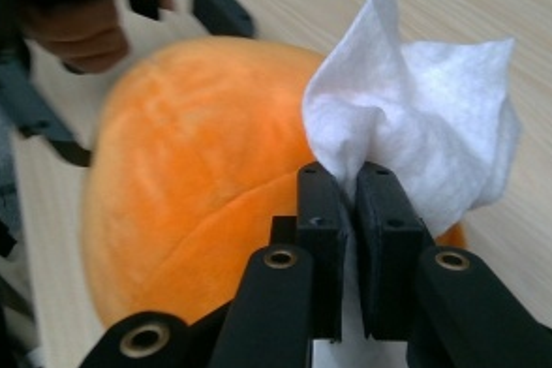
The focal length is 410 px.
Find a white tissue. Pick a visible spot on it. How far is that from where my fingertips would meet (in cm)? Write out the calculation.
Where the fingertips would meet: pixel (334, 187), depth ≈ 11.2 cm
White tissue: pixel (408, 111), depth ≈ 9.8 cm
Ahead = object depth - fingertip depth = 9.8 - 11.2 = -1.4 cm
Right of the fingertips ≈ 1.7 cm
Down from the fingertips ≈ -1.9 cm
Straight-line distance = sqrt(ahead^2 + right^2 + down^2) = sqrt((-1.4)^2 + 1.7^2 + (-1.9)^2) = 2.9 cm
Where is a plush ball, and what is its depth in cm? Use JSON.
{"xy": [201, 147], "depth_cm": 12.2}
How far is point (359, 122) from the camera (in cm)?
9.2
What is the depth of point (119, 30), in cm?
20.6
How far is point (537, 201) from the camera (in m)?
0.18
